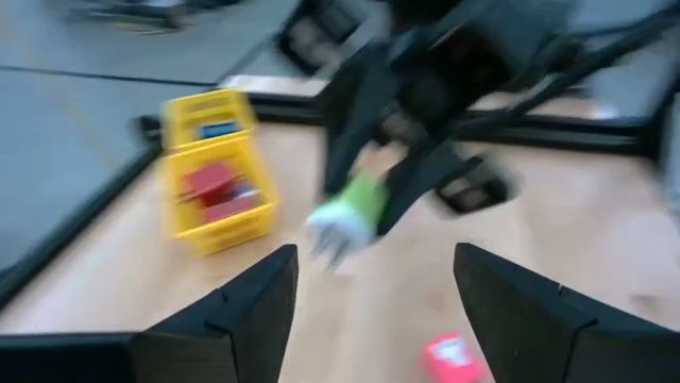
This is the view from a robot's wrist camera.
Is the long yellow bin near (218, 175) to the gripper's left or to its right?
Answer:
Left.
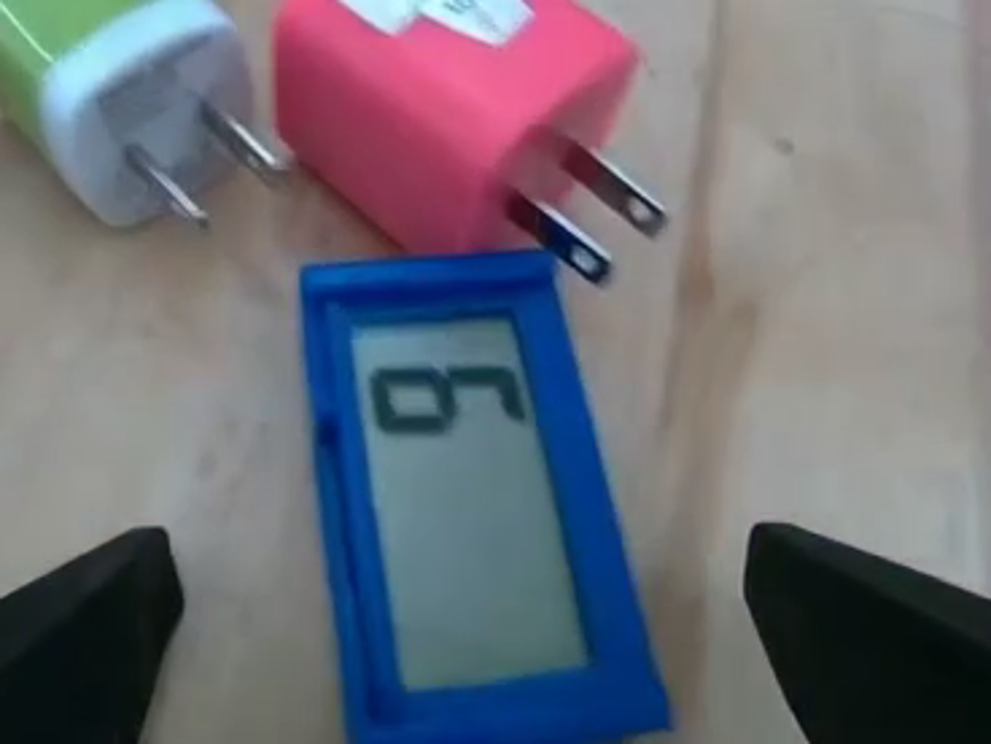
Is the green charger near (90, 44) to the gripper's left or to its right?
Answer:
Left.
